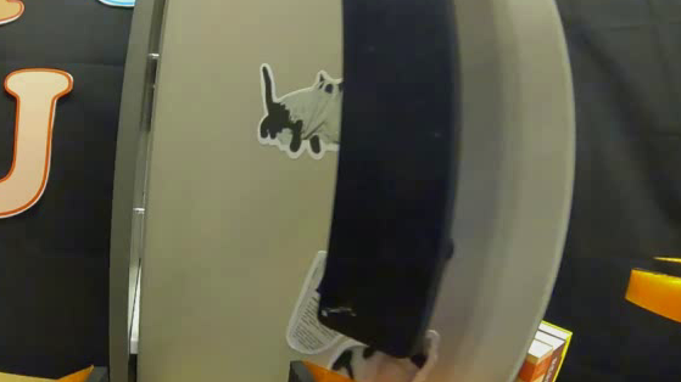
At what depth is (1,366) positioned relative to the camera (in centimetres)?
50.1

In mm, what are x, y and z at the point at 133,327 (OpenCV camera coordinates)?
(-158, 128, 262)

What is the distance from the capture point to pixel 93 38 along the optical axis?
1.772 ft

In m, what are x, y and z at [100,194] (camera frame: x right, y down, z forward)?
(-0.408, 0.005, 0.577)

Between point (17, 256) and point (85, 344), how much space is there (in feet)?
0.813

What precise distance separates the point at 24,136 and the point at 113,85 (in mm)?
192

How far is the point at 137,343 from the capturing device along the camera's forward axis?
0.865ft

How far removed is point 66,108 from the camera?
1.743 feet

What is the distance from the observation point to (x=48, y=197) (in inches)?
20.93

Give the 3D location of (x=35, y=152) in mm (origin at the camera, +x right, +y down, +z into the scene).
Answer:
(-505, -80, 507)

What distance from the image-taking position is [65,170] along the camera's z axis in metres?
0.543

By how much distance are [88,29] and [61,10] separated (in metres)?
0.078

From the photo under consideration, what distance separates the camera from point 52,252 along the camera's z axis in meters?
0.544

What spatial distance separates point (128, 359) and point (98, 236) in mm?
421

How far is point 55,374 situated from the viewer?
560 millimetres

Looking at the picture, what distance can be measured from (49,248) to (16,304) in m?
0.160

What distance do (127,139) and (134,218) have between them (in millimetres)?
66

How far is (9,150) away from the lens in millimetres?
485
